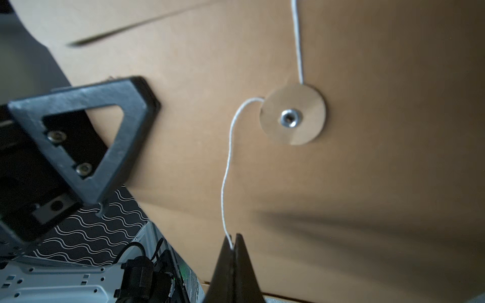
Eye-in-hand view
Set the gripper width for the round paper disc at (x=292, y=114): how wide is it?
0.024 m

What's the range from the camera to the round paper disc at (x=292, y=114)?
0.063 m

